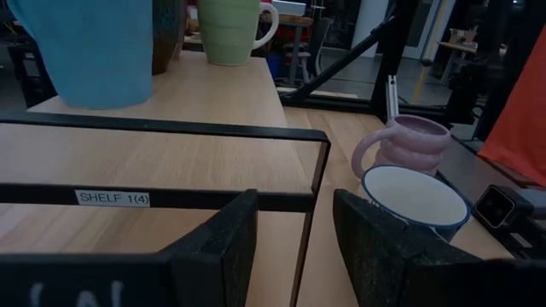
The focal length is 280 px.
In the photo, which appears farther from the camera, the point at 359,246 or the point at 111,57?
the point at 111,57

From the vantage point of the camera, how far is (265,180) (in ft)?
0.506

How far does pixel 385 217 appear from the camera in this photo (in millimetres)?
80

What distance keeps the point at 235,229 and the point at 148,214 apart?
0.293 metres

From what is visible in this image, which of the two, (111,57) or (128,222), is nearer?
(111,57)

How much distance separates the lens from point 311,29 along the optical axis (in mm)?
3025

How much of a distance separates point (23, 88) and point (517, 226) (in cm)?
370.6

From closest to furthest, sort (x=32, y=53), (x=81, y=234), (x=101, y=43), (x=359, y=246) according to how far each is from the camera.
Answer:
(x=359, y=246) → (x=101, y=43) → (x=81, y=234) → (x=32, y=53)

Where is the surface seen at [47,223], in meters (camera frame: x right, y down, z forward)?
(-0.245, 0.073, 0.294)

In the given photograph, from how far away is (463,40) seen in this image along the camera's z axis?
3714 millimetres

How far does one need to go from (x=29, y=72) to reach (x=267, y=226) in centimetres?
342.8

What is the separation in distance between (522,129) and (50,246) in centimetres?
303.4

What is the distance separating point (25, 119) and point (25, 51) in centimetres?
347.5

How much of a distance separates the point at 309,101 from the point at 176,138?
0.592m

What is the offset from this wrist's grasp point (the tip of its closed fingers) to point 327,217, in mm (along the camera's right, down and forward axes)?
(58, 61, 249)

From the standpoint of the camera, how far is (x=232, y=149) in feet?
0.586

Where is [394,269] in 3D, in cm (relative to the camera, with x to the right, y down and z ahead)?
(2.8, 2.7, 6.4)

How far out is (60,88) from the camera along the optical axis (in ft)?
0.709

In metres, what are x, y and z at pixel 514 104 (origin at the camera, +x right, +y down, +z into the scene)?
(2.026, -0.439, 2.316)

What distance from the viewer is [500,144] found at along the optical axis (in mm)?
2435

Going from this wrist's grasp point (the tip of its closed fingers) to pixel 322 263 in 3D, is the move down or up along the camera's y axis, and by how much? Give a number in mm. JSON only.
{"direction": "down", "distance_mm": 95}

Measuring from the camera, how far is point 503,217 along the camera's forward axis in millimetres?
350

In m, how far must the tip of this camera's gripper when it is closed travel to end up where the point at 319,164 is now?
0.040

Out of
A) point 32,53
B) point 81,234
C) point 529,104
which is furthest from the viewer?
point 32,53

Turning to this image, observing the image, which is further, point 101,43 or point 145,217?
point 145,217

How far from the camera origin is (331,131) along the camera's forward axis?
615 millimetres

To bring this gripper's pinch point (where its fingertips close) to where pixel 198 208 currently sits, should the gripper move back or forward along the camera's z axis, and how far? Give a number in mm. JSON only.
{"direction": "forward", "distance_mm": 34}
